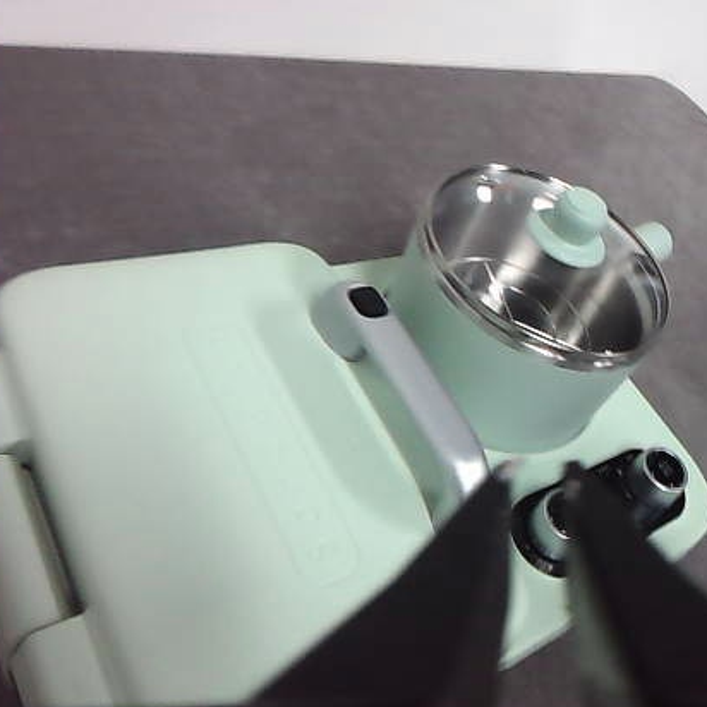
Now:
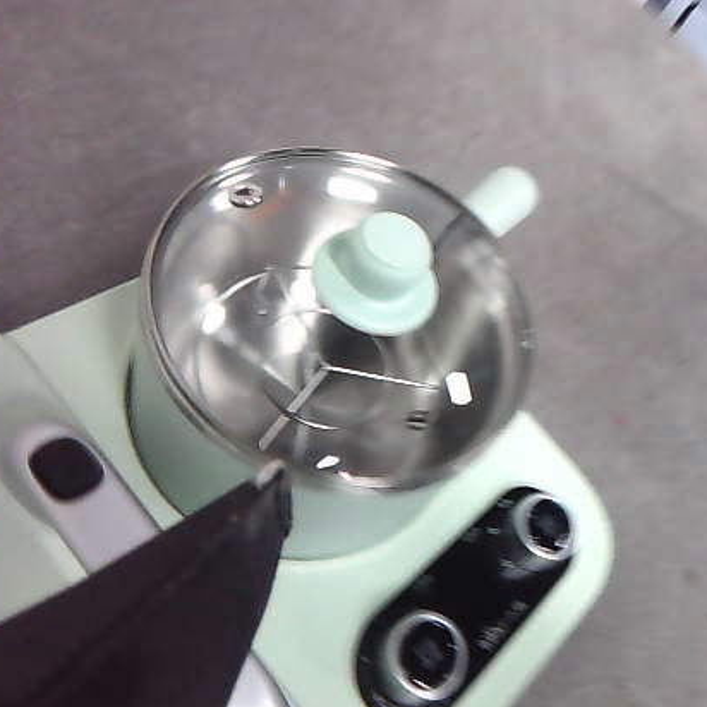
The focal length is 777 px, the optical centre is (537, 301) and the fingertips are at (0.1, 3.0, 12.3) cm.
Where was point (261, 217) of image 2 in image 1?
[492, 210]
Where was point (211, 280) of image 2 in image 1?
[458, 242]
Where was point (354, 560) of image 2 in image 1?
[521, 456]
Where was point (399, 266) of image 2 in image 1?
[589, 215]
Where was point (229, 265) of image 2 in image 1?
[468, 235]
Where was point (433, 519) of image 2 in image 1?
[576, 449]
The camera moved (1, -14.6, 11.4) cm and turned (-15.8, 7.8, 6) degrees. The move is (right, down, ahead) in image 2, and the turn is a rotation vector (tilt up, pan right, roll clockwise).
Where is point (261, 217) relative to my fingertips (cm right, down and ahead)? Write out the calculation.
Same point in image 1: (492, 210)
Lens distortion: small
Without the rotation = (492, 210) rotated by (15.8, -7.8, -6) degrees = (354, -13)
Disparity in y = -13 − 217 = -230 px
Pixels from centre = -13 − 301 = -314 px
Depth = (focal length × move down − pixels from centre × move ahead) ÷ disparity = (777 × (-14.6) − (-314) × 11.4) ÷ (-230) = (-11344.2 − (-3579.6)) ÷ (-230) = -7764.6 ÷ (-230) = 33.8 cm
Right of the camera = (x − centre x) × depth ÷ focal length = (261 − 537) × 33.8 ÷ 777 = -12.0 cm
Down from the camera = (y − centre y) × depth ÷ focal length = (217 − 301) × 33.8 ÷ 777 = -3.7 cm
From the fingertips = (right, down, depth) − fingertips = (-12.0, -3.7, 33.8) − (0.1, 3.0, 12.3) = (-12.1, -6.7, 21.5) cm
Between the fingers? no
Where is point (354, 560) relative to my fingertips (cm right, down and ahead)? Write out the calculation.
Same point in image 1: (521, 456)
Lens distortion: small
Without the rotation = (521, 456) rotated by (15.8, -7.8, -6) degrees = (420, 247)
Disparity in y = 247 − 560 = -313 px
Pixels from centre = 247 − 301 = -54 px
Depth = (focal length × move down − pixels from centre × move ahead) ÷ disparity = (777 × (-14.6) − (-54) × 11.4) ÷ (-313) = (-11344.2 − (-615.6)) ÷ (-313) = -10728.6 ÷ (-313) = 34.3 cm
Right of the camera = (x − centre x) × depth ÷ focal length = (354 − 537) × 34.3 ÷ 777 = -8.1 cm
Down from the camera = (y − centre y) × depth ÷ focal length = (560 − 301) × 34.3 ÷ 777 = 11.4 cm
From the fingertips = (right, down, depth) − fingertips = (-8.1, 11.4, 34.3) − (0.1, 3.0, 12.3) = (-8.2, 8.4, 22.0) cm
Between the fingers? no
